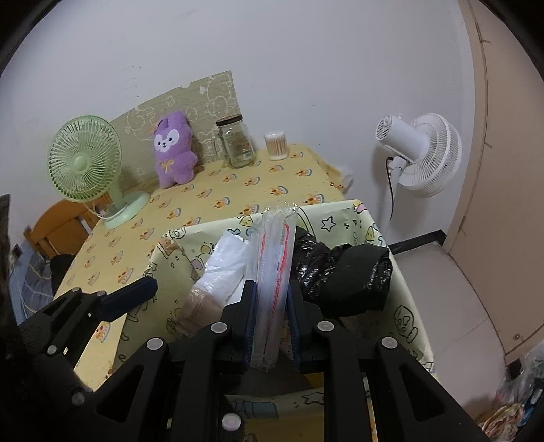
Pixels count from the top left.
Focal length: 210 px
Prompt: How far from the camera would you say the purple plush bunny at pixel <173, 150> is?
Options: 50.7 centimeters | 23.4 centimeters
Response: 50.7 centimeters

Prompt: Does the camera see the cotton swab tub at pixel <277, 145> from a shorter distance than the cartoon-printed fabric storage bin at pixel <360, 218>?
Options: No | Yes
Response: No

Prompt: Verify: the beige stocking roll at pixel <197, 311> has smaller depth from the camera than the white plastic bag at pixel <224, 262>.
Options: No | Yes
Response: Yes

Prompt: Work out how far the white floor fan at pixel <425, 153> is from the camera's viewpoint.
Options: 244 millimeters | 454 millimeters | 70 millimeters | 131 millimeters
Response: 454 millimeters

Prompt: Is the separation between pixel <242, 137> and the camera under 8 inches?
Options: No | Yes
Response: No

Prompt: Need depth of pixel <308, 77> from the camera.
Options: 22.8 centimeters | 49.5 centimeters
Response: 49.5 centimeters

